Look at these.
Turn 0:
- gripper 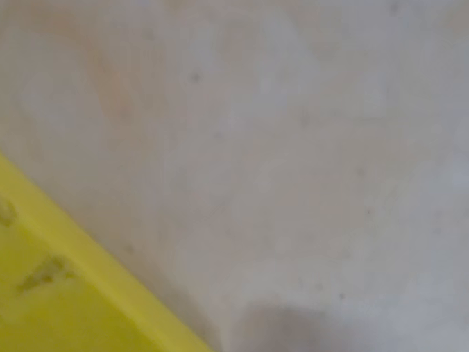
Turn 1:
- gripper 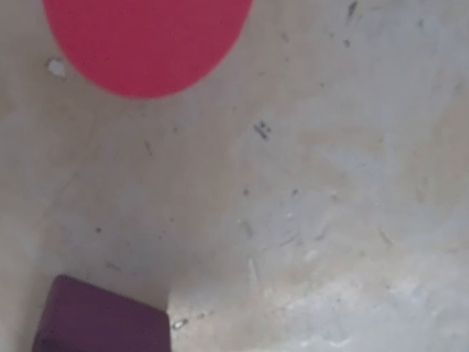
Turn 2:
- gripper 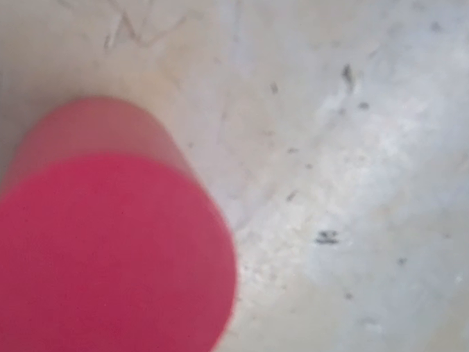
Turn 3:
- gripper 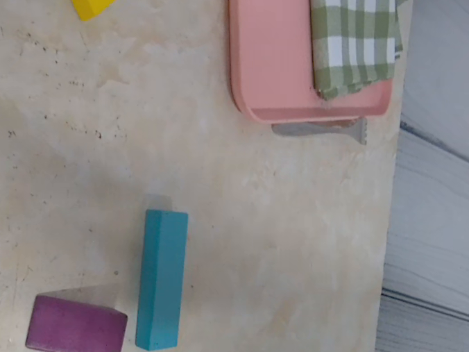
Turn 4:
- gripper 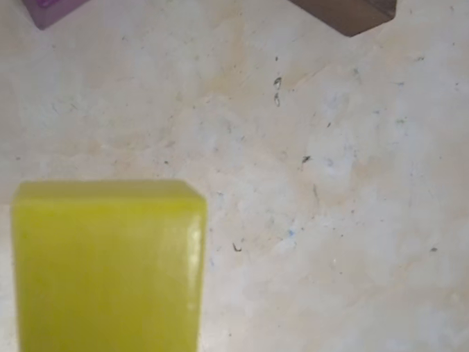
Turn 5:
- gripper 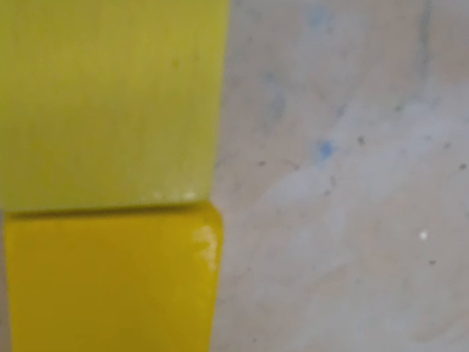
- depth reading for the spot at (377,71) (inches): 3.2
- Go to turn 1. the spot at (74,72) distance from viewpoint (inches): 3.7
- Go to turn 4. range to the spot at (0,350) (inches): 7.2
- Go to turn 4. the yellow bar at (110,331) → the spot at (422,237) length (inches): 9.2
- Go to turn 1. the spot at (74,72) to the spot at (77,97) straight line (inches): 0.2
